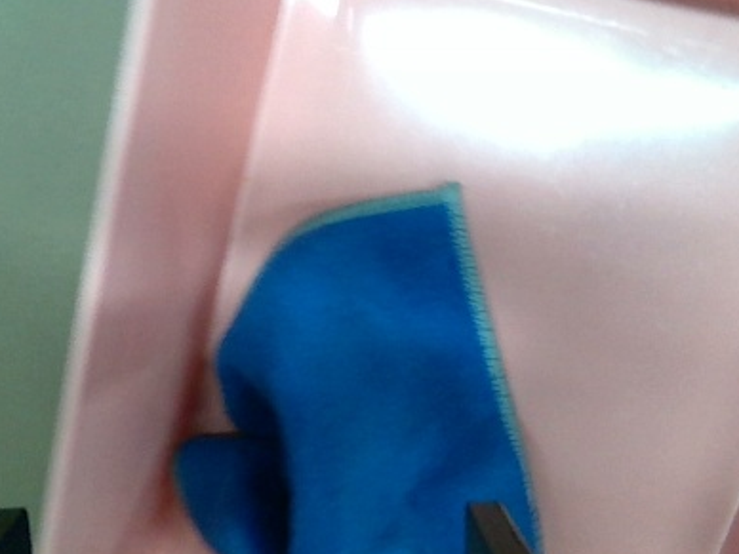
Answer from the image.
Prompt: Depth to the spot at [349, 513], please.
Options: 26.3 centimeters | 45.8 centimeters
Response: 26.3 centimeters

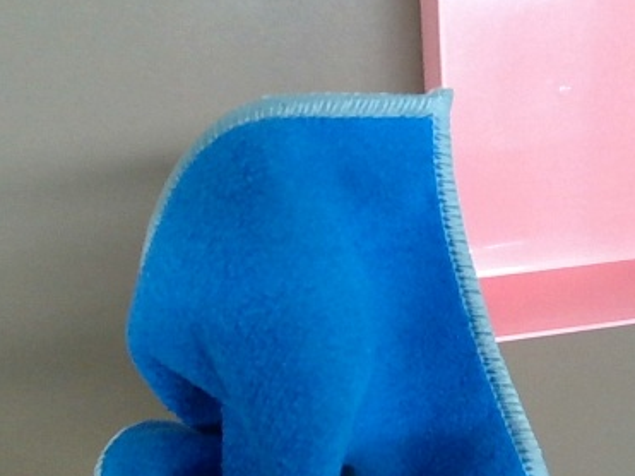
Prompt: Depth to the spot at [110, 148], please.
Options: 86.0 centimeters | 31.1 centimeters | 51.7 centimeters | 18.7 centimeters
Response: 51.7 centimeters

